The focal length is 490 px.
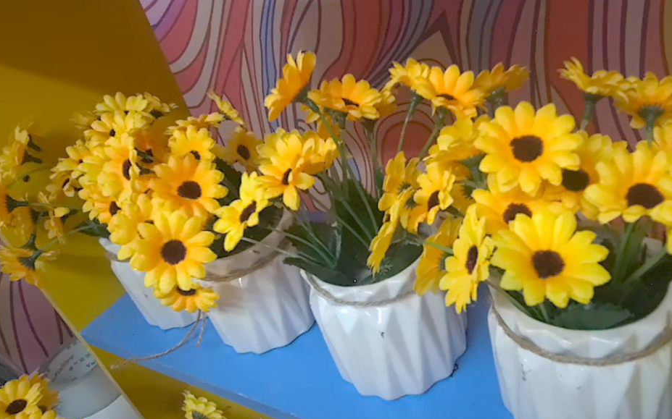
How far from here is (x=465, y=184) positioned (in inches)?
8.31

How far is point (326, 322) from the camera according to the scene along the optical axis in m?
0.28

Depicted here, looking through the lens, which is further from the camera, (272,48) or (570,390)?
(272,48)

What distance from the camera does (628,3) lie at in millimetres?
430

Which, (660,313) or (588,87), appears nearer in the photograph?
(660,313)

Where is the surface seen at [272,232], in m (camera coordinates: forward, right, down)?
(0.331, -0.039, 0.015)

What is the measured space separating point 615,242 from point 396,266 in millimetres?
125

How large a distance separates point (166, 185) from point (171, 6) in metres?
0.57

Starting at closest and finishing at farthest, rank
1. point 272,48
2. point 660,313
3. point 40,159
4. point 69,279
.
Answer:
1. point 660,313
2. point 40,159
3. point 69,279
4. point 272,48

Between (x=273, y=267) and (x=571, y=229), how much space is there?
208 millimetres

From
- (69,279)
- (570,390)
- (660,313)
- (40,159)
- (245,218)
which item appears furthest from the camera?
(69,279)

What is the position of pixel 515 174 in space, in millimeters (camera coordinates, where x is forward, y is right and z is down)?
(178, 69, -12)

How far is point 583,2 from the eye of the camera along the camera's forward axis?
451mm

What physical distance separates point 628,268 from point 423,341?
4.88 inches

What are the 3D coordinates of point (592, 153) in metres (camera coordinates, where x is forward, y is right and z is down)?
(0.192, 0.108, -0.022)

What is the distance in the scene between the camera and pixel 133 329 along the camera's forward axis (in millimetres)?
448

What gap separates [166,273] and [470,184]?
0.508ft

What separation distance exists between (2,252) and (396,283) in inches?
11.78

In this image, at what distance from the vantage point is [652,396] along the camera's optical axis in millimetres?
193

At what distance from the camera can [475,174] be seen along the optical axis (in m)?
0.21

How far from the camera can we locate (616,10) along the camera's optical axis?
0.44 metres

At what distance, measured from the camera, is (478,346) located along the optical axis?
30.2cm

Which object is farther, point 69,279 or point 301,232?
point 69,279
